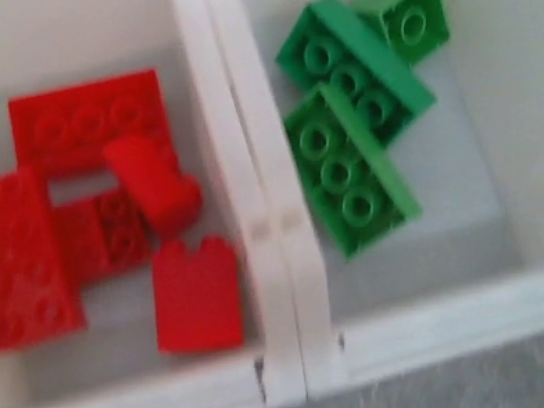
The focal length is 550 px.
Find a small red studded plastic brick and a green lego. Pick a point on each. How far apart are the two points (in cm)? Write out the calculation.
Small red studded plastic brick: pixel (28, 294), depth: about 19.8 cm
Green lego: pixel (357, 193), depth: about 21.2 cm
Difference in the image plane: about 12.9 cm
Depth difference = 21.2 - 19.8 = 1.4 cm
Total distance = sqrt(difference in the image plane^2 + depth difference^2) = sqrt(12.9^2 + 1.4^2) = 13.0 cm
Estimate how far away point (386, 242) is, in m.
0.238
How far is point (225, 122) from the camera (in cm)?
16.7
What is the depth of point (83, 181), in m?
0.243
